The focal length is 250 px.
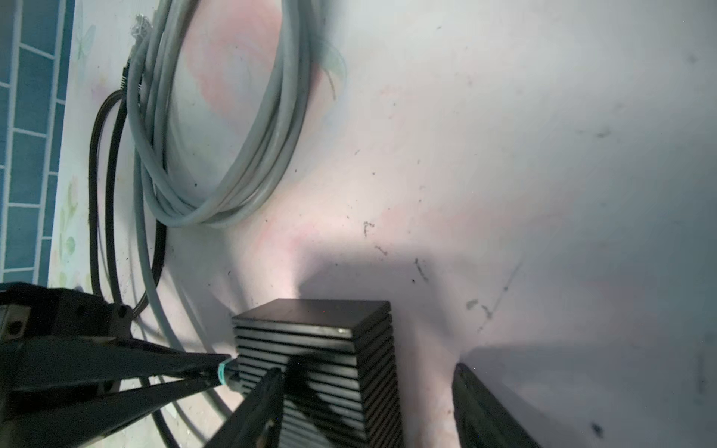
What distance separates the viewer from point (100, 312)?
0.142m

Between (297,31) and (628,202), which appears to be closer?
(628,202)

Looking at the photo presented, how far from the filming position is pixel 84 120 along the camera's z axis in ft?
1.134

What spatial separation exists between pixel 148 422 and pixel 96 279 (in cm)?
18.2

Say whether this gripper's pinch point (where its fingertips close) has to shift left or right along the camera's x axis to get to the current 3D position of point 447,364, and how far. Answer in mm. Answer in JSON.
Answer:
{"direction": "right", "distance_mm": 33}

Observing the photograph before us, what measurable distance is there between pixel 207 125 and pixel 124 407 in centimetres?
16.4

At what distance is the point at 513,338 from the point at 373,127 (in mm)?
95

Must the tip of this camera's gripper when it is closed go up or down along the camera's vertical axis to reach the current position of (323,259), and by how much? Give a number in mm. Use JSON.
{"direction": "up", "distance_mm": 38}

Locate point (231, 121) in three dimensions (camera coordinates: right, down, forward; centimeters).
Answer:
(-8.9, -7.1, 16.9)

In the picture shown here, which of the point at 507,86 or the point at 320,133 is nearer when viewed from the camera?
the point at 507,86

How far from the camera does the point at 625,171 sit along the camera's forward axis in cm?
7.3

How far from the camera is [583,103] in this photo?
0.255 feet

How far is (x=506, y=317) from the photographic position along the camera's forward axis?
8.9 centimetres

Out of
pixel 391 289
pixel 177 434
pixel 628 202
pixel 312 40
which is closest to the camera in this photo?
pixel 628 202

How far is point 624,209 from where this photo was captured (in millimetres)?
73

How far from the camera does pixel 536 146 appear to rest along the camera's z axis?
84 mm

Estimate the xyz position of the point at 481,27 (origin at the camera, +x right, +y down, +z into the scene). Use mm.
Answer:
(43, -71, 92)

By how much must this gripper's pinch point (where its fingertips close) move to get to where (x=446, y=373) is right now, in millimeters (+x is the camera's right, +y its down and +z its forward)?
(33, 0, 5)

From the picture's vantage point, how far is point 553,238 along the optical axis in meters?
0.081

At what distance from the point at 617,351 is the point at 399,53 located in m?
0.125

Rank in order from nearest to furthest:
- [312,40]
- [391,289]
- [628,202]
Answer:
[628,202], [391,289], [312,40]

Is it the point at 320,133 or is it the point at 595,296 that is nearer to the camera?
the point at 595,296

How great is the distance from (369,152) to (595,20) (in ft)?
0.268

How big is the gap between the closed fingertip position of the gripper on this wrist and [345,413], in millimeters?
12

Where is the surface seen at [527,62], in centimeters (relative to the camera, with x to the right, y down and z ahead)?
(5.5, -5.4, 8.5)

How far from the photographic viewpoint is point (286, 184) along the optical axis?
14.2 centimetres

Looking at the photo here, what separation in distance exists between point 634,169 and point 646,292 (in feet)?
0.108
